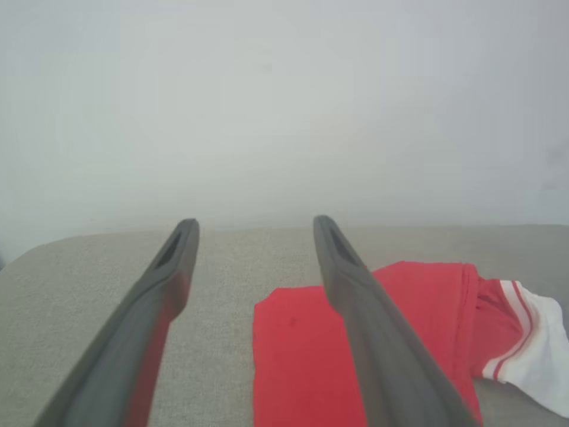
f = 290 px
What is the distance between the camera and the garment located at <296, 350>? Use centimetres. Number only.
27.5
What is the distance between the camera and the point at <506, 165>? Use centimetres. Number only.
70.0
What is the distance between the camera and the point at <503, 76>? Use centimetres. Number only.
59.8
